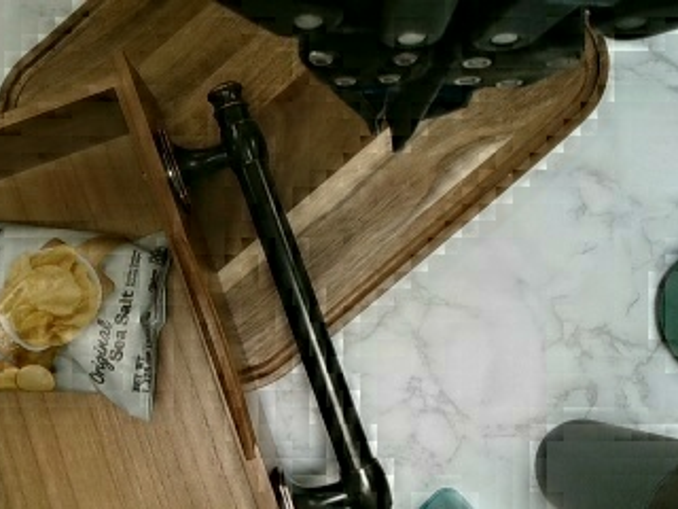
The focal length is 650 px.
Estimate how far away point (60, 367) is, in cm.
42.9
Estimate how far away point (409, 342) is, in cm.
48.5
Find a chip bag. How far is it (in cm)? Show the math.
Location: (37, 319)
Endpoints: (25, 390), (42, 227)
Apparent size = √((42 - 25)² + (390 - 227)²) = 164 px
Actual size ≈ 10.9 cm
Depth = focal length × actual size / apparent size = 650 × 10.9 / 164 = 43.2 cm
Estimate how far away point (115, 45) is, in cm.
49.9
